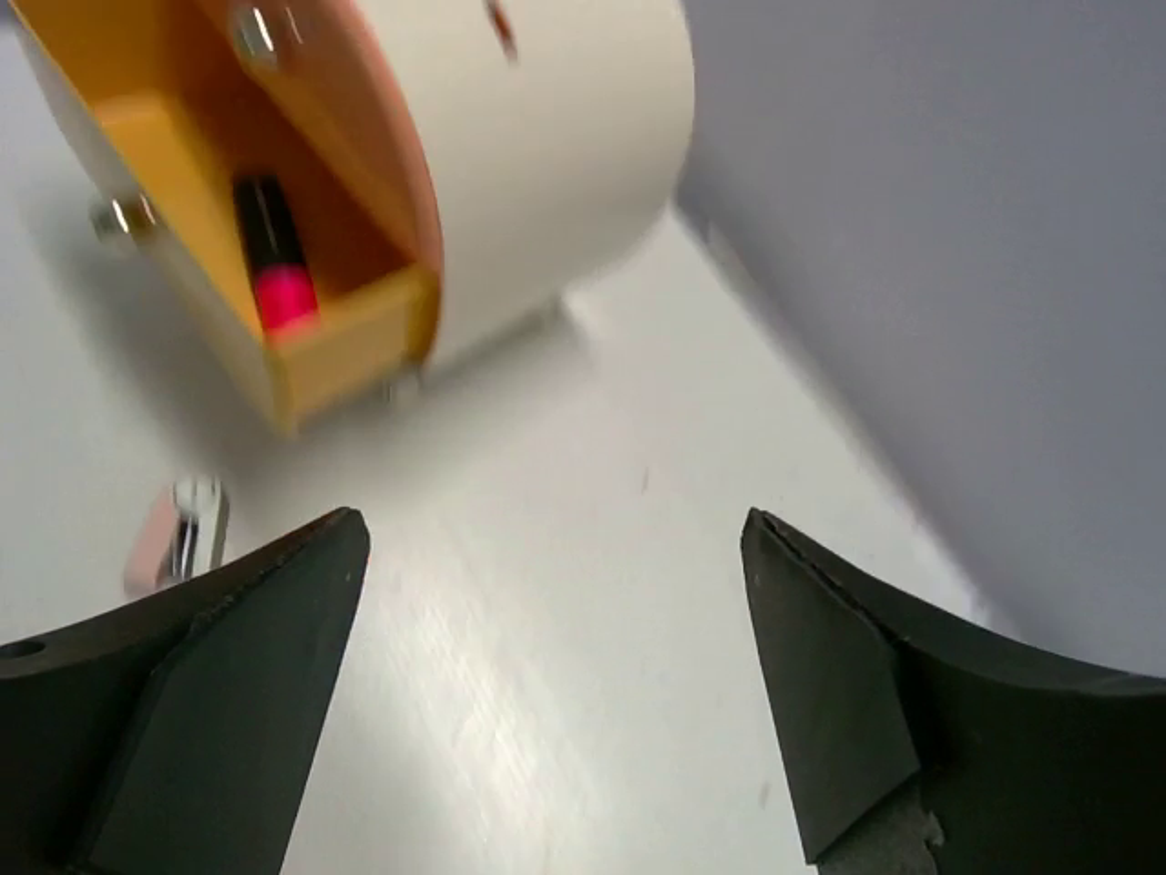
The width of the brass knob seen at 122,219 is 1.1 inches.
